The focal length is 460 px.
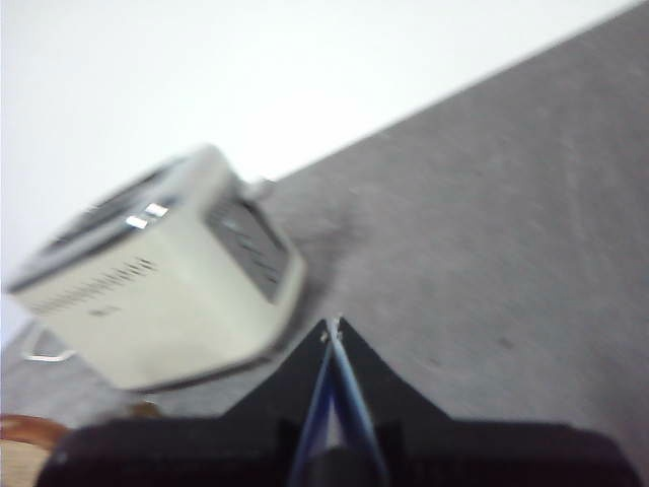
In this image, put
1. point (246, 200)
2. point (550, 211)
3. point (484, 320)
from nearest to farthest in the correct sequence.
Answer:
point (484, 320) → point (550, 211) → point (246, 200)

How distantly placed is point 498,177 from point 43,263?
45.2cm

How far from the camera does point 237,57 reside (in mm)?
756

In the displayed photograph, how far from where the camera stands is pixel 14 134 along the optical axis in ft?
2.998

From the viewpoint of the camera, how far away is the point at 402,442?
2.24 inches

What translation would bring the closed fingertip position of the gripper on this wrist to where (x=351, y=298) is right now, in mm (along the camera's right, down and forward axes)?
(17, 26, 325)

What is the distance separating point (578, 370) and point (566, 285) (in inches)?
2.84

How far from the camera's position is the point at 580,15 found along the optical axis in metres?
0.641

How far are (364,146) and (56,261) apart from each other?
1.666ft

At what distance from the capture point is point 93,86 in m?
0.828

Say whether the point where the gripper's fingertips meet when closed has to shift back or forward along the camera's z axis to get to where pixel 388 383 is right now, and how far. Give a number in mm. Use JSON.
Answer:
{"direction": "back", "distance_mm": 32}

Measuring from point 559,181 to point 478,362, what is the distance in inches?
8.07

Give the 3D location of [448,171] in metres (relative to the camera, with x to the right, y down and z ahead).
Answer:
(0.138, -0.083, 0.545)

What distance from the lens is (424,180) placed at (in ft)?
1.845

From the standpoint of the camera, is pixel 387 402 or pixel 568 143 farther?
pixel 568 143

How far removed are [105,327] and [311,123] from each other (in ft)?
1.627

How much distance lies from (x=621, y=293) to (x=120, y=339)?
427 mm

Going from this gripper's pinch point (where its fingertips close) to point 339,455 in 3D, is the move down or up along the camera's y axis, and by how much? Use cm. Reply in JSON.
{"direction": "down", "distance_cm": 2.7}

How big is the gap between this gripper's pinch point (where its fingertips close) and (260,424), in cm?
6.7

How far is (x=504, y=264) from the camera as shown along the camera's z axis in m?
0.373

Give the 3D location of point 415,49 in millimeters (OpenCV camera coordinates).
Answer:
(126, -295, 703)

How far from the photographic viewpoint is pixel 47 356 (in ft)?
2.641

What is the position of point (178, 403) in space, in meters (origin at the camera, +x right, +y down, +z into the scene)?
(-0.157, 0.166, 0.471)

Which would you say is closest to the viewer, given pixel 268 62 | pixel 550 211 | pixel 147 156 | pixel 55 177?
pixel 550 211

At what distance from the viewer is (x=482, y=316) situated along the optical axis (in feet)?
1.122

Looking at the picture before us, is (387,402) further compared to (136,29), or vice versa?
(136,29)

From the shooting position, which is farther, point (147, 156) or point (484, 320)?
point (147, 156)
